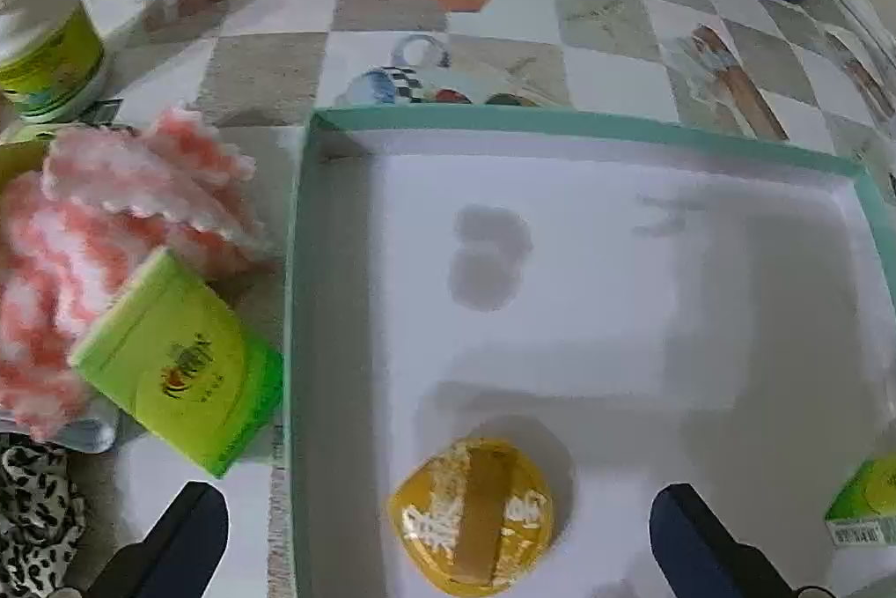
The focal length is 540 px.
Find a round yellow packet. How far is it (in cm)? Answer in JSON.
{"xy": [425, 510], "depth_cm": 16.0}
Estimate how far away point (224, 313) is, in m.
0.155
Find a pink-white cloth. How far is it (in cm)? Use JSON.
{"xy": [48, 260], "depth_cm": 15.1}
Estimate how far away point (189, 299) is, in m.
0.146
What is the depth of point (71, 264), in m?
0.149
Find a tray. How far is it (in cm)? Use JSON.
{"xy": [649, 303], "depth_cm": 20.6}
